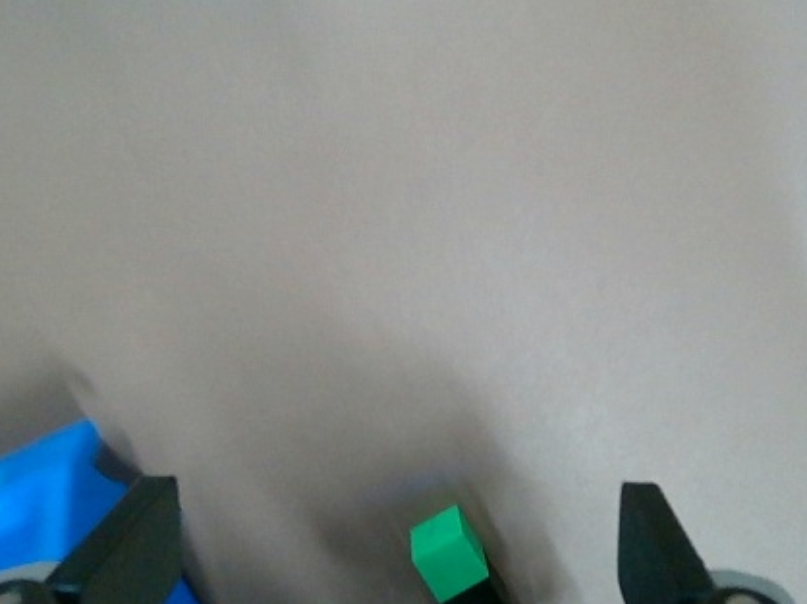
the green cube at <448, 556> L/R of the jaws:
Right
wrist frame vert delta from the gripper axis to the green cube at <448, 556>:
14 centimetres down
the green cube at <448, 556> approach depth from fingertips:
26 centimetres
